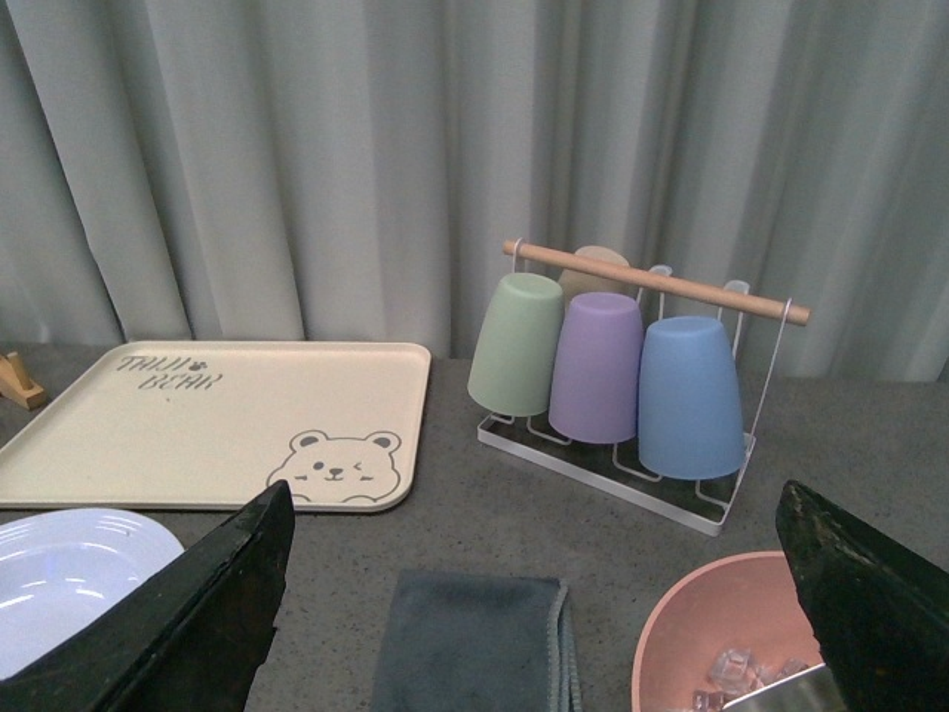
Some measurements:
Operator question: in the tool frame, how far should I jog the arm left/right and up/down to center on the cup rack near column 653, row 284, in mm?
It's 135 millimetres to the right and 114 millimetres down in the gripper's frame.

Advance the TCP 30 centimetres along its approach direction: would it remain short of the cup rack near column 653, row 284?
yes

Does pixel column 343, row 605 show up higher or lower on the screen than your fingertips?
In the camera image, pixel column 343, row 605 appears lower than the fingertips.

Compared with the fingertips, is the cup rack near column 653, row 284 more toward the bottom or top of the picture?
The cup rack near column 653, row 284 is nearer the top of the picture than the fingertips.

